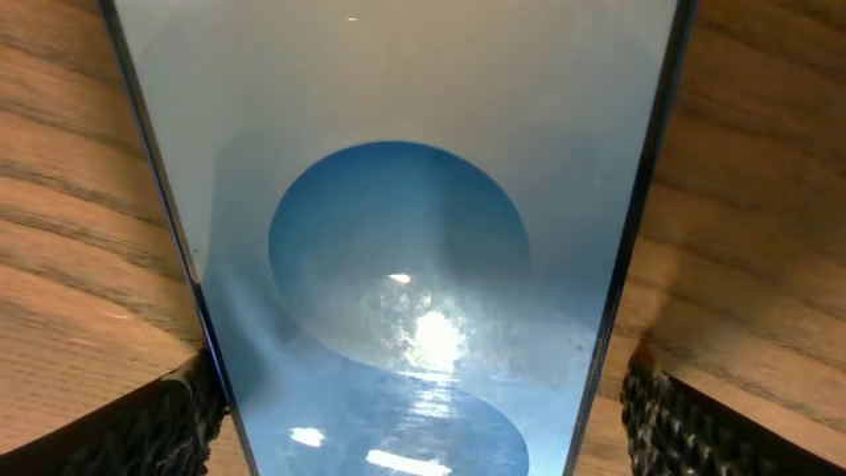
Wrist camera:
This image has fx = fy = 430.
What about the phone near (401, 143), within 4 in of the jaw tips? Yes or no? yes
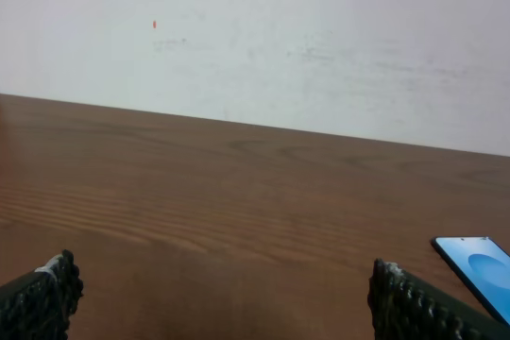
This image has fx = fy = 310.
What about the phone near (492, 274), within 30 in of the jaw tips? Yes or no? yes
